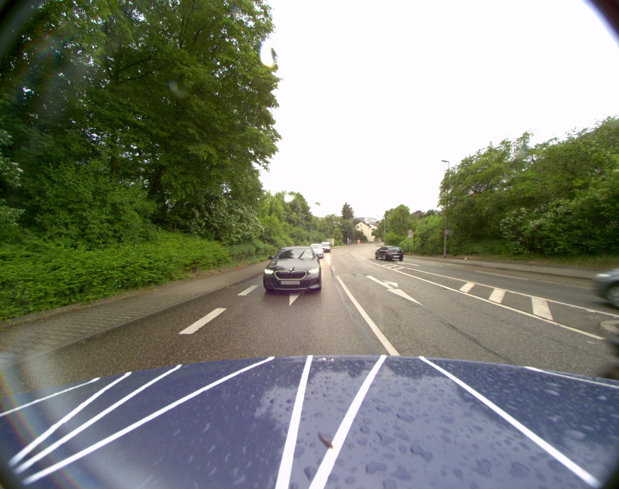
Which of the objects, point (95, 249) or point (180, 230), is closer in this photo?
point (95, 249)

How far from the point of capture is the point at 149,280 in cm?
667

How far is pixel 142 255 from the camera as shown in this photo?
22.3 ft

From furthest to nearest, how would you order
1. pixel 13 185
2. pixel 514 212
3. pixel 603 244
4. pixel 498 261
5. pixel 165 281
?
pixel 498 261 > pixel 514 212 > pixel 603 244 > pixel 165 281 > pixel 13 185

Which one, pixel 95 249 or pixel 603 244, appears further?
pixel 603 244

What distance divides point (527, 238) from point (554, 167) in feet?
14.7

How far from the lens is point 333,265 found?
55.2 feet

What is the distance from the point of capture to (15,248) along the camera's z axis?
5.27 meters

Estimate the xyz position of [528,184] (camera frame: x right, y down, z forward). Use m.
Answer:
(13.63, -3.92, 13.62)

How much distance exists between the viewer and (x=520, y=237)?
15.4 metres

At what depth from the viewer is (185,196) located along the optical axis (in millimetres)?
10747

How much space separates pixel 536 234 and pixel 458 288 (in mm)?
10727

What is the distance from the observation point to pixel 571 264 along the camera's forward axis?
12.2 metres

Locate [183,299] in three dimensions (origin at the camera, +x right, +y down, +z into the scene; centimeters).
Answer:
(-386, 157, 657)

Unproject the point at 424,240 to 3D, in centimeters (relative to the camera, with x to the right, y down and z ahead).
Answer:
(1437, -86, 2747)

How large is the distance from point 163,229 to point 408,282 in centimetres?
1244

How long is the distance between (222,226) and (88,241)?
7.04m

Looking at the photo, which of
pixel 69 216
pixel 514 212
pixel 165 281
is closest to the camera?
pixel 69 216

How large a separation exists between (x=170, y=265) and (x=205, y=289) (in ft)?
4.78

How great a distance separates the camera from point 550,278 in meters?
10.8

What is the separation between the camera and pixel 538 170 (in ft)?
45.8

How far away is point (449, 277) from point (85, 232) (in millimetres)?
13970

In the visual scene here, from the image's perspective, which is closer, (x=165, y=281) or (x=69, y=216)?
(x=69, y=216)
